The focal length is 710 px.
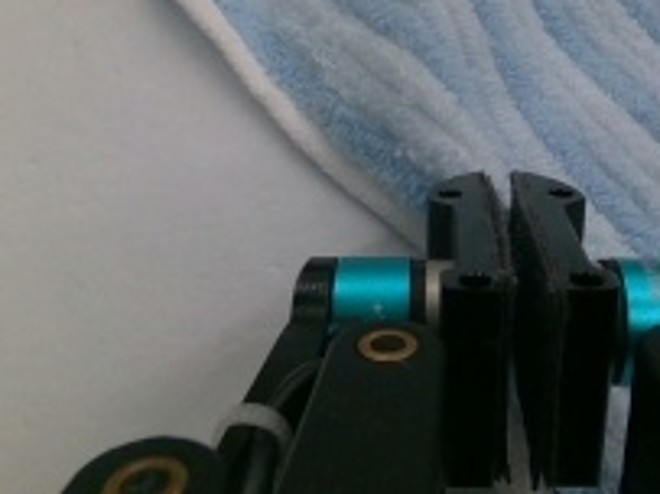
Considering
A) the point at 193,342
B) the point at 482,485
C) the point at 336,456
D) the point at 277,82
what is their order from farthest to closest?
1. the point at 277,82
2. the point at 193,342
3. the point at 482,485
4. the point at 336,456

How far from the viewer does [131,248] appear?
0.394 ft

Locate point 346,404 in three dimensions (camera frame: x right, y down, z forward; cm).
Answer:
(0.2, 1.4, 6.3)

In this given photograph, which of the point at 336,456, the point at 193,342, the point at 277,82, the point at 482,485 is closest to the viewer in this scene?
the point at 336,456

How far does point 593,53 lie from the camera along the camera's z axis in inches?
5.39

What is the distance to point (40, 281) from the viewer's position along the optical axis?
118 millimetres

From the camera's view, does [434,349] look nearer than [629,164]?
Yes

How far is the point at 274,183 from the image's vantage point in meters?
0.125

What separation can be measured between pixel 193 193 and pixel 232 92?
0.075 ft

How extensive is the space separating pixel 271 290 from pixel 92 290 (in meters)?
0.028

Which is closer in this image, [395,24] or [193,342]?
[193,342]

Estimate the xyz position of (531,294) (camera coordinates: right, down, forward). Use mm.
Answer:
(23, 5, 80)

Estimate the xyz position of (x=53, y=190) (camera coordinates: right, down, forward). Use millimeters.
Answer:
(-46, -10, 126)

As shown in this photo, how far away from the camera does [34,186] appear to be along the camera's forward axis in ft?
0.416

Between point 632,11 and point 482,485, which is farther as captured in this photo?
point 632,11

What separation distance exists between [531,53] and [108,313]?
92 millimetres

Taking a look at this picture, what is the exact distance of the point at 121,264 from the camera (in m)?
0.119

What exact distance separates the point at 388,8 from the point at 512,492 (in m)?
0.101

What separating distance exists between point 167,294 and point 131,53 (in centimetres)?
5.3

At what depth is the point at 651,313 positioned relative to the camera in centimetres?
7.4

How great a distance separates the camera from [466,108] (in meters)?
0.131

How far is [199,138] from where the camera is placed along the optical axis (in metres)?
0.130

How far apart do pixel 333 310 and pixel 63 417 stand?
0.049 meters
